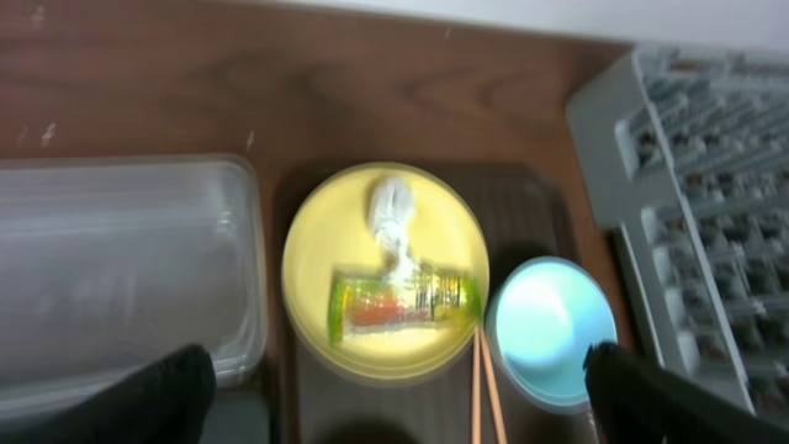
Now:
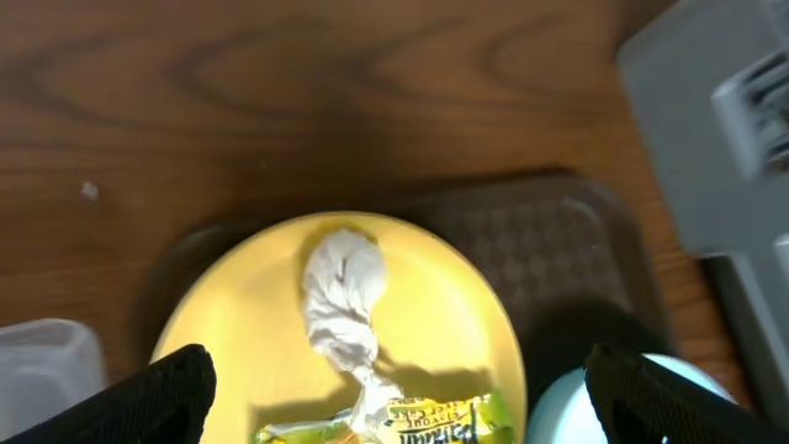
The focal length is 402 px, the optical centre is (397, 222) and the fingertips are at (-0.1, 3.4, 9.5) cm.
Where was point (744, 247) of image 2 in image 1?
[623, 216]
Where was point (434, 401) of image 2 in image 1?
[438, 277]
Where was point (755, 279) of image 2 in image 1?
[630, 239]
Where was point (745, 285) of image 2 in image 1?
[625, 242]
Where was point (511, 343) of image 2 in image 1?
[483, 253]
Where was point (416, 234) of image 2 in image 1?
[434, 185]
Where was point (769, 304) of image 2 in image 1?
[636, 253]
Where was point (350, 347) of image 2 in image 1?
[394, 238]
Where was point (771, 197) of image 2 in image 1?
[639, 189]
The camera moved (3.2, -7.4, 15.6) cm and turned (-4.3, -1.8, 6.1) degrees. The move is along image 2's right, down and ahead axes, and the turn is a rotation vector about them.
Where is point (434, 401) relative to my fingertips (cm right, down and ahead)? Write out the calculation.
Match in image 1: (438, 277)
Lens distortion: small
With the camera's turn undone = (438, 277) rotated by (4.3, 1.8, -6.1) degrees = (454, 241)
Disparity in y = 241 − 401 = -160 px
Pixels from centre = 241 − 222 = 19 px
Depth = (focal length × move down − pixels from centre × move ahead) / disparity = (402 × (-7.4) − 19 × 15.6) / (-160) = (-2974.8 − 296.4) / (-160) = -3271.2 / (-160) = 20.4 cm
Right of the camera = (x − centre x) × depth / focal length = (434 − 397) × 20.4 / 402 = 1.9 cm
Down from the camera = (y − centre y) × depth / focal length = (401 − 222) × 20.4 / 402 = 9.1 cm
From the fingertips = (right, down, depth) − fingertips = (1.9, 9.1, 20.4) − (-0.1, 3.4, 9.5) = (2.0, 5.7, 10.9) cm
Between the fingers? no
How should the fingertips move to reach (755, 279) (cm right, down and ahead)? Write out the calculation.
Match in image 1: (630, 239)
Lens distortion: small
With the camera's turn undone = (630, 239) rotated by (4.3, 1.8, -6.1) degrees = (647, 183)
Disparity in x = 647 − 755 = -108 px
Pixels from centre = 647 − 397 = 250 px
Depth = (focal length × move right − pixels from centre × move ahead) / disparity = (402 × 3.2 − 250 × 15.6) / (-108) = (1286.4 − 3900) / (-108) = -2613.6 / (-108) = 24.2 cm
Right of the camera ≈ 21.8 cm
Down from the camera ≈ 3.5 cm
From the fingertips = (right, down, depth) − fingertips = (21.8, 3.5, 24.2) − (-0.1, 3.4, 9.5) = (21.9, 0.1, 14.7) cm
Between the fingers? no
